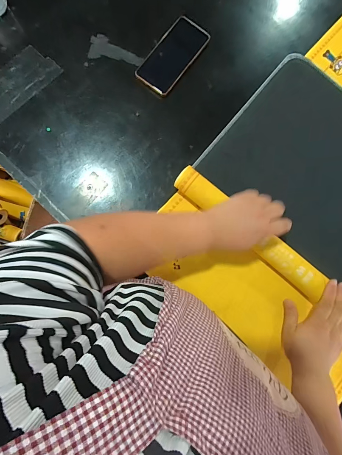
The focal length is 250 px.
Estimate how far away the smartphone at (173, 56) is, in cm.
50.6
